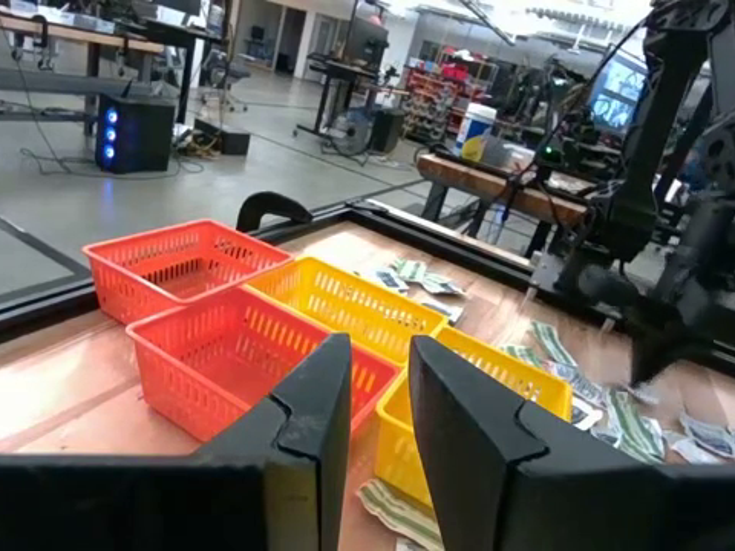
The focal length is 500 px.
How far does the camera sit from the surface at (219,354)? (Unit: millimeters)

387

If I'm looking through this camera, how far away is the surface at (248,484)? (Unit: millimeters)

33

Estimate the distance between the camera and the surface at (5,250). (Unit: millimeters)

1765

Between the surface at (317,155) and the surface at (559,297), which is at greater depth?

surface at (317,155)

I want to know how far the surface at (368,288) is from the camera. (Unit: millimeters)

471

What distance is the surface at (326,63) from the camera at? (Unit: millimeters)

3903

